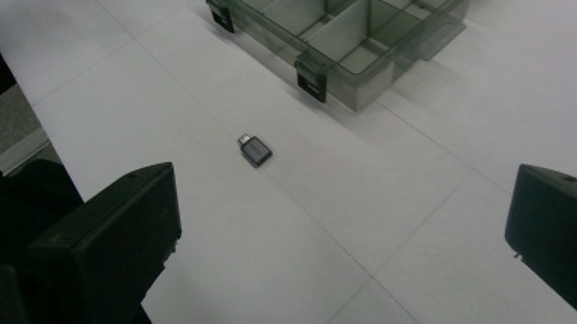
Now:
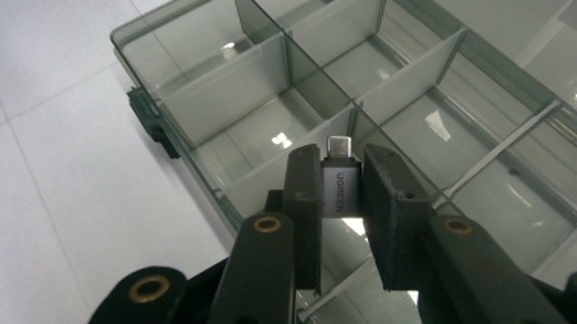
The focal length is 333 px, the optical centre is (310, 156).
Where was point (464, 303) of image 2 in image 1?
on the gripper
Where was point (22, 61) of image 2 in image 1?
[134, 12]
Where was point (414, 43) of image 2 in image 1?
out of view
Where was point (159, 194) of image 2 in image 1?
[226, 53]
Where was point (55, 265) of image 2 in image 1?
[176, 90]
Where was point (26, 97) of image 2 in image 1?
[141, 26]
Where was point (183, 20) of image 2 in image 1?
out of view
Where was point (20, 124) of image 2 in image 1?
[141, 38]
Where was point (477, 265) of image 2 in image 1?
on the gripper
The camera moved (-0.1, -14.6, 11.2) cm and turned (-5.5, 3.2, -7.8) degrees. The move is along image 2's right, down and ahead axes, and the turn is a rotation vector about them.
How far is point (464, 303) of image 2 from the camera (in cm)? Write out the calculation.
Match in image 1: it moves with the camera, so can't triangulate
Estimated depth ≈ 5.2 cm
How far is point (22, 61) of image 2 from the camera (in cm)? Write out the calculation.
Match in image 1: (134, 12)
Lens distortion: small
Without the rotation = (134, 12) rotated by (5.5, -3.2, 7.8) degrees = (125, -59)
Disparity in y = -59 − 61 = -120 px
Pixels from centre = -59 − 156 = -215 px
Depth = (focal length × move down − pixels from centre × move ahead) / disparity = (333 × (-14.6) − (-215) × 11.2) / (-120) = (-4861.8 − (-2408)) / (-120) = -2453.8 / (-120) = 20.4 cm
